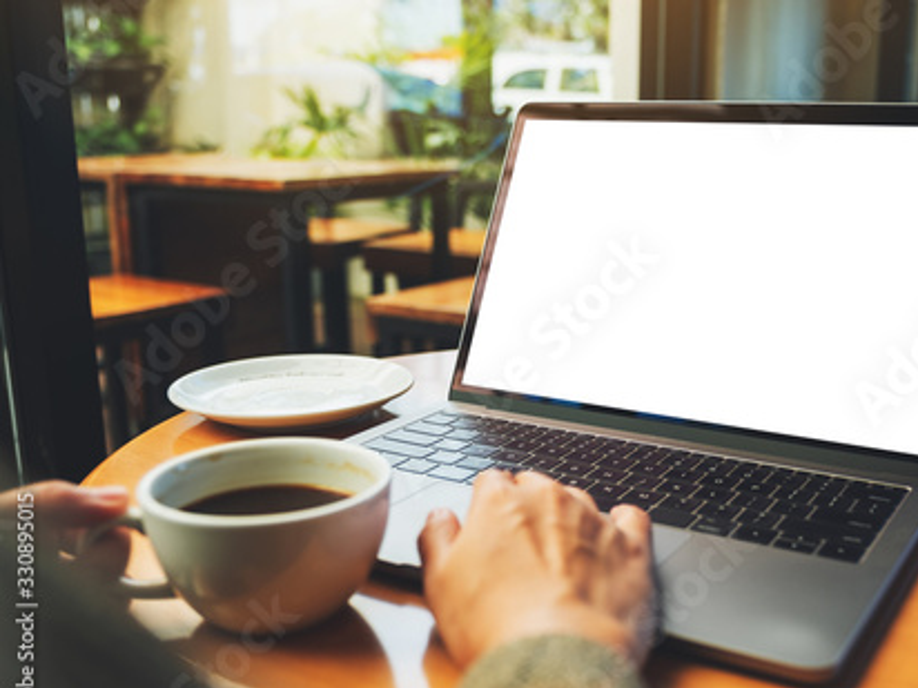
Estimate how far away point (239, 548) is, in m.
0.46
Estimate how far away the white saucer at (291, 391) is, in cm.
88.2
